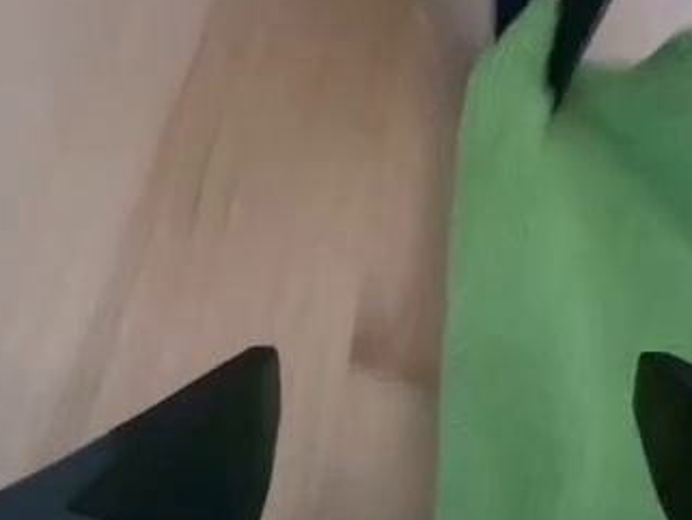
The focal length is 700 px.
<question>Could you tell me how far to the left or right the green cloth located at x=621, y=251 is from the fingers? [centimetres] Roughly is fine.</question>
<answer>5 centimetres right</answer>
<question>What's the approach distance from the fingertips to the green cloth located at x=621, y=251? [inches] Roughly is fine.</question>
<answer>About 3 inches</answer>
